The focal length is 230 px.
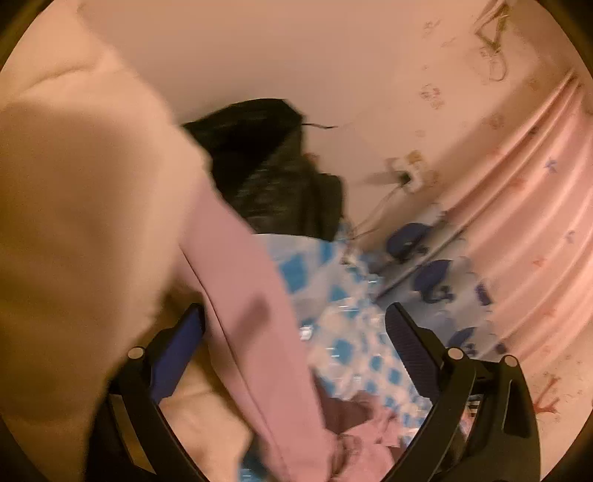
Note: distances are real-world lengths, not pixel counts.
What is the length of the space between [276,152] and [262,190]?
43 millimetres

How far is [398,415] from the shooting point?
499 mm

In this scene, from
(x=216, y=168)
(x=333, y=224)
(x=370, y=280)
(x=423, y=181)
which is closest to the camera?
(x=216, y=168)

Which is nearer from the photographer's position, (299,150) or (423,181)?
(299,150)

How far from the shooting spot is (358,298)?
53.5cm

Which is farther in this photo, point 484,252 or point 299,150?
point 484,252

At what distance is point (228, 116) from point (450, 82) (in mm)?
1030

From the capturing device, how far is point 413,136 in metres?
0.762

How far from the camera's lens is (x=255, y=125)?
8.81 inches

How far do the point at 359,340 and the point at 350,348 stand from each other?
55 mm

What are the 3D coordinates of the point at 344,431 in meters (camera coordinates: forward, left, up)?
(0.290, -0.088, -0.325)

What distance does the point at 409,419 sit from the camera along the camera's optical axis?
0.539m

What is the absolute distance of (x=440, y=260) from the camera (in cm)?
72.7

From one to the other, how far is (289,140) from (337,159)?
27.05 inches

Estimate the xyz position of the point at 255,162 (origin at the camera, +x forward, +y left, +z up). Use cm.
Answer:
(22.3, 3.9, 8.3)

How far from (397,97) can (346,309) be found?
829mm

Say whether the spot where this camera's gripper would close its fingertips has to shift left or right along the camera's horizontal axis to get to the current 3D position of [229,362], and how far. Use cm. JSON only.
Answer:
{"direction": "left", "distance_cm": 3.3}

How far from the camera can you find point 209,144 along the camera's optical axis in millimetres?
213

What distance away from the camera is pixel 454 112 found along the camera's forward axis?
0.675 m

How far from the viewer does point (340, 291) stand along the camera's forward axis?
491 mm

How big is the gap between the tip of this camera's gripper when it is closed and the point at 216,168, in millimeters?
155

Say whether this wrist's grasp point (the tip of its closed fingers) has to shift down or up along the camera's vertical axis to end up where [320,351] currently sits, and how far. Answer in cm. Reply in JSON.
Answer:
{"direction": "down", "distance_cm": 16.9}

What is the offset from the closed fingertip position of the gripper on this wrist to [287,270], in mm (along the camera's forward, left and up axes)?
(125, 7, 4)

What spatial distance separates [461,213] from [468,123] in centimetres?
43.1

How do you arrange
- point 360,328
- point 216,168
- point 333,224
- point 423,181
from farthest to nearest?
point 423,181
point 360,328
point 333,224
point 216,168

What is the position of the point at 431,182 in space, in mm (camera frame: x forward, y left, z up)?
(790, -563, 245)
